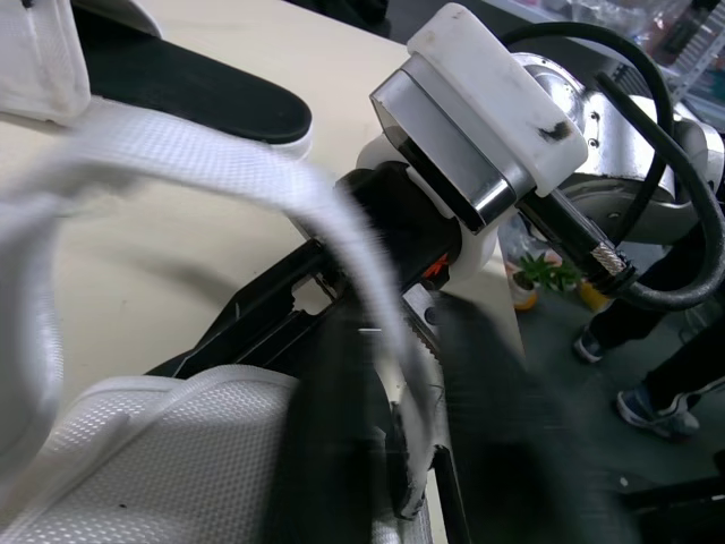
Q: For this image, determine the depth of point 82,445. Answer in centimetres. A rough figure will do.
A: 8 cm
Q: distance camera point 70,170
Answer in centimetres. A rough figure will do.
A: 6 cm
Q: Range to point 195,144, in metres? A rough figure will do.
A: 0.06 m
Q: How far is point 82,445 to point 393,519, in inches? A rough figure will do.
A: 2 in
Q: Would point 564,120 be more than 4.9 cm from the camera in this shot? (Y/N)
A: Y
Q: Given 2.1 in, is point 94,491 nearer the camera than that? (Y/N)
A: N
